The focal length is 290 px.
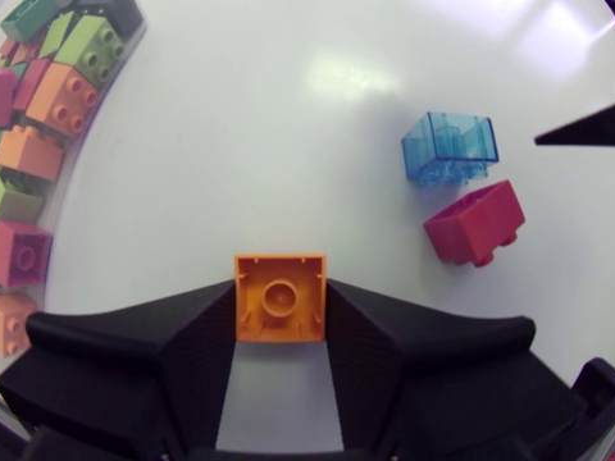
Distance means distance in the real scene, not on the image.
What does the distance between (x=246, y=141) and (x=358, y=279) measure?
0.078 metres

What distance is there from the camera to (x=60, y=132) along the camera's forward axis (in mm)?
98

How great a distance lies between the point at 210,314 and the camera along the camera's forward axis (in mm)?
69

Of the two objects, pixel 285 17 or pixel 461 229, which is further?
pixel 285 17

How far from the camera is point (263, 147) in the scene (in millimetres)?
124

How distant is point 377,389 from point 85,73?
172 mm

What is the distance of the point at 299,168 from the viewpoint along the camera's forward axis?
0.406ft

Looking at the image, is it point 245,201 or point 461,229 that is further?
point 245,201

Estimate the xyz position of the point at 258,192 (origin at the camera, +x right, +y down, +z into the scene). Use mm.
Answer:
(-21, -16, 123)

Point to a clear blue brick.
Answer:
(449,147)

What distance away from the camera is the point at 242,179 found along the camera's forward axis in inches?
4.83

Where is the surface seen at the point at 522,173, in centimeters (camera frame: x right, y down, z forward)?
(12.1, -2.9, 12.8)

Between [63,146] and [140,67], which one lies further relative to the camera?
[140,67]

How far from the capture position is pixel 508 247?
12.6 centimetres

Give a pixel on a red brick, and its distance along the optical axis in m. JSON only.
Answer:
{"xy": [474, 222], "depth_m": 0.095}

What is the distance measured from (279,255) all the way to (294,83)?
0.084 meters

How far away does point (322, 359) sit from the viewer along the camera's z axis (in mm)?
120

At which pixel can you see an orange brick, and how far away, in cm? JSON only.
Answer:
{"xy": [281, 297], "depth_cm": 9.9}

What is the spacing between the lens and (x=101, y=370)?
0.119 ft
